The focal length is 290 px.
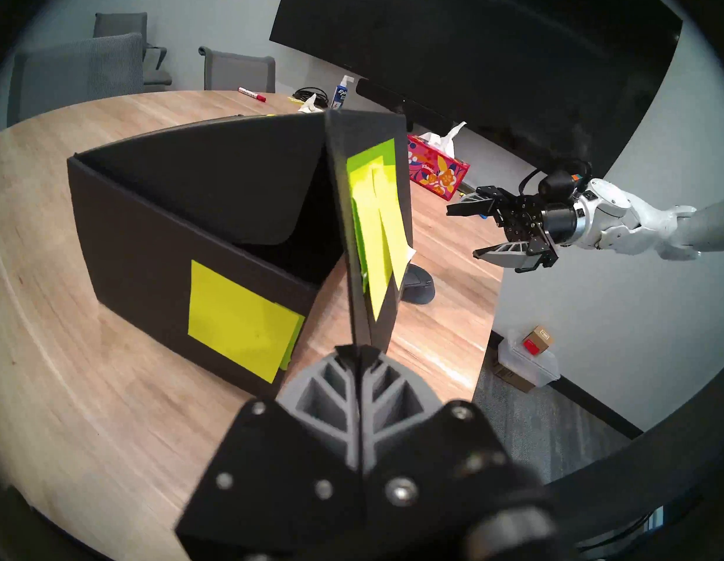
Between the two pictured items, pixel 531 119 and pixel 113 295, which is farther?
pixel 531 119

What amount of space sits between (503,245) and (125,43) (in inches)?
43.77

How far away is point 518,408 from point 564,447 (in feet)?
1.10

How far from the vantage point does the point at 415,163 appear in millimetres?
895

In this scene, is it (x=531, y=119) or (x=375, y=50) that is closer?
(x=531, y=119)

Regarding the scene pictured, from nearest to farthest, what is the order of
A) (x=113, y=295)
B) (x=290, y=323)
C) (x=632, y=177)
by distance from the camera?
(x=290, y=323), (x=113, y=295), (x=632, y=177)

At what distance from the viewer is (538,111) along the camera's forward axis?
0.97m

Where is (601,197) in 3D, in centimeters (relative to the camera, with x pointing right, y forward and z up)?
(35.3, 36.7, 12.0)

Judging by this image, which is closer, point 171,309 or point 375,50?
point 171,309

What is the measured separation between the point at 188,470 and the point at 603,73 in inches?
58.35

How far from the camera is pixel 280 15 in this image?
1.15 m

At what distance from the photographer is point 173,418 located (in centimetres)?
21.0

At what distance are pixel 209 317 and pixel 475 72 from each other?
1.28 meters

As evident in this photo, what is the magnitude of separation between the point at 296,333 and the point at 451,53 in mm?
1300

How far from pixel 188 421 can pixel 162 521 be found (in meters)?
0.08

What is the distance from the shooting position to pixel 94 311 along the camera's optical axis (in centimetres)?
23.7

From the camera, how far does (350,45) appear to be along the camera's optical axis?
1117mm

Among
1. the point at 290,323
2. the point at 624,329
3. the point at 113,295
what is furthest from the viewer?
the point at 624,329

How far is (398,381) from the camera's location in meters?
0.09

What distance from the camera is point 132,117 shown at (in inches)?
21.75

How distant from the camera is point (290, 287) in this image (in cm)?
15.5

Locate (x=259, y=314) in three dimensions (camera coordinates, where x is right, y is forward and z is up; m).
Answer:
(-0.064, 0.175, -0.021)

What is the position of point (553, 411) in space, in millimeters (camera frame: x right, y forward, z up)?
(1101, 1482, -754)
